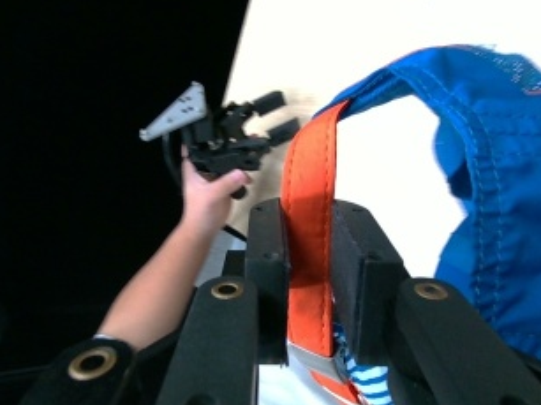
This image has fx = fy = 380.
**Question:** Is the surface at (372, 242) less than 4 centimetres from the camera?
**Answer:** No.

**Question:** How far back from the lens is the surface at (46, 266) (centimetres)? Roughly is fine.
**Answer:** 122 centimetres.

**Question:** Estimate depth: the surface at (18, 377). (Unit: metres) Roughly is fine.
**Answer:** 1.08 metres.

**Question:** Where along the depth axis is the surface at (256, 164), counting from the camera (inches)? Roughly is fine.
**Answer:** 17 inches.

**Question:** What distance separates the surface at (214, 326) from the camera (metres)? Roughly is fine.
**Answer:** 0.06 metres.

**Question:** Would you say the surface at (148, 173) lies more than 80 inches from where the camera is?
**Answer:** No.

